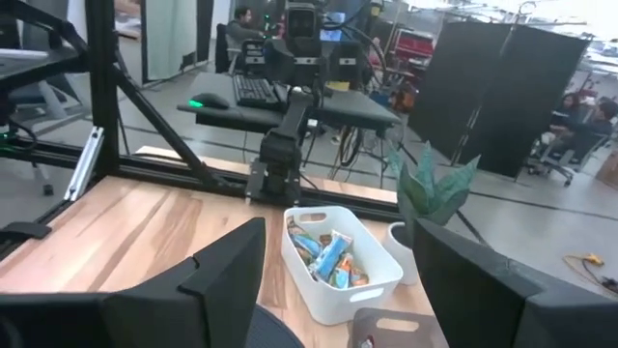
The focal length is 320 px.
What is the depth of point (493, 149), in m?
4.059
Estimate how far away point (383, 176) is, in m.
3.064
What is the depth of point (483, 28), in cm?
382.4
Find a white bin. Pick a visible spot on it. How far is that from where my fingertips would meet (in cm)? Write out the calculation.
Where the fingertips would meet: pixel (340, 229), depth: about 10.9 cm
White bin: pixel (333, 304), depth: about 44.1 cm
Ahead = object depth - fingertip depth = 44.1 - 10.9 = 33.2 cm
Right of the fingertips: about 2.3 cm
Down from the fingertips: about 16.1 cm
Distance = sqrt(ahead^2 + right^2 + down^2) = sqrt(33.2^2 + 2.3^2 + 16.1^2) = 37.0 cm
